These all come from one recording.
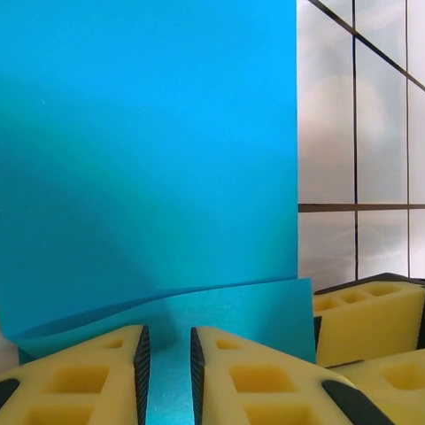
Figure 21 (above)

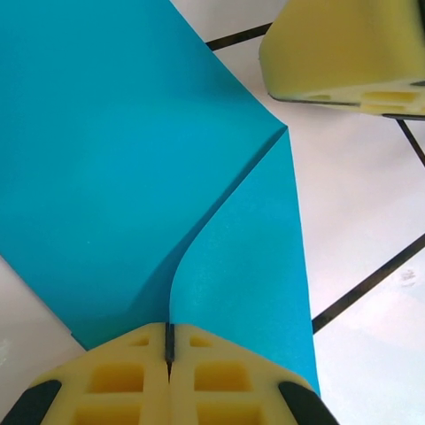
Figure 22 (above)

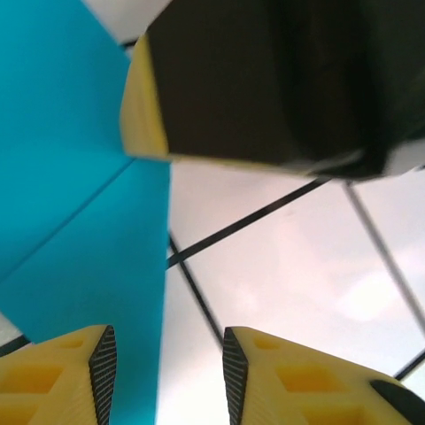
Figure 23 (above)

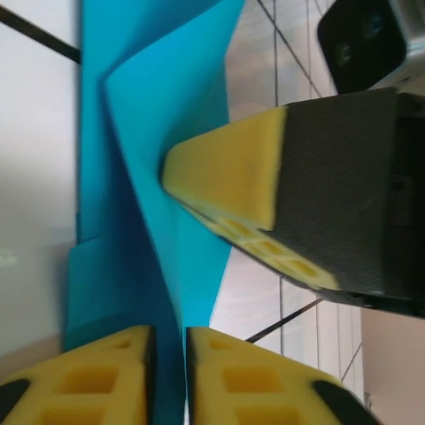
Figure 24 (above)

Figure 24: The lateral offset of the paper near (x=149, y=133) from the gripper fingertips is 0.7 cm left.
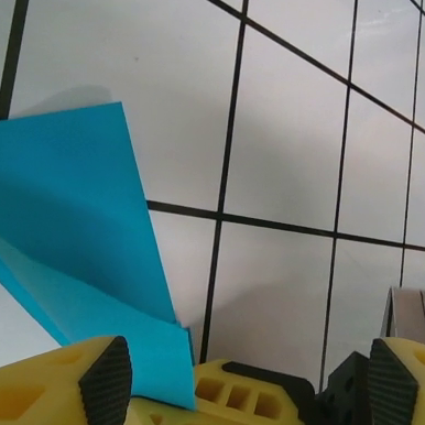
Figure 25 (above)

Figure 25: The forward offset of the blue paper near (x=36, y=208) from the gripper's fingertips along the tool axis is 6.2 cm.
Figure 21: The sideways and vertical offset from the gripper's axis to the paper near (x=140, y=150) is 0.8 cm left and 4.4 cm up.
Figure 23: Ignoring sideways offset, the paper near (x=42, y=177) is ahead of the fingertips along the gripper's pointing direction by 6.7 cm.
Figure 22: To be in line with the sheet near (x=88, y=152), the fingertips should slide 2.4 cm left.
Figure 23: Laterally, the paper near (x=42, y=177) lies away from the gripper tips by 5.2 cm left.
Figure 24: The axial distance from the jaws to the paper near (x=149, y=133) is 4.2 cm.
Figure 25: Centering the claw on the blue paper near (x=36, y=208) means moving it 7.2 cm left and 0.3 cm up.
